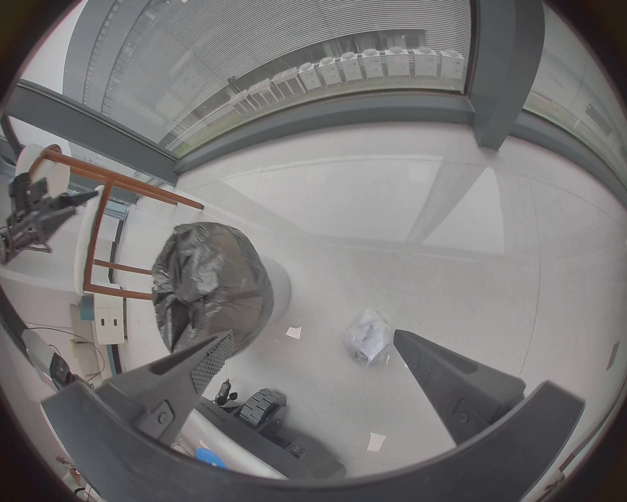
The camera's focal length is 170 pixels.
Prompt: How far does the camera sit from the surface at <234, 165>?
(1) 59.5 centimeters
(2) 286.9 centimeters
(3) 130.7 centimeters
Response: 1

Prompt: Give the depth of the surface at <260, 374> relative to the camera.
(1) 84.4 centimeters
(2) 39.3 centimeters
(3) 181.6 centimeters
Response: 2

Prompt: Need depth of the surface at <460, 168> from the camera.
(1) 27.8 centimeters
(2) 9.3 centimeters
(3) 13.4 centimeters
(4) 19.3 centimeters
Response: 1

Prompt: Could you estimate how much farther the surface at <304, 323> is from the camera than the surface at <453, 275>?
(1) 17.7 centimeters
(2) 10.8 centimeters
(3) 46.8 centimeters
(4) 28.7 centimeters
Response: 2

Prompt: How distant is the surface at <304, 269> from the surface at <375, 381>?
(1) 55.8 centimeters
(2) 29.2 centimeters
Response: 2

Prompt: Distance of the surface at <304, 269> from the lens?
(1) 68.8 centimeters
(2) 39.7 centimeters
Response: 2

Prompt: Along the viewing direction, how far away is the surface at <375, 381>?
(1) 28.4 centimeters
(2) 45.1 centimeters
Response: 1

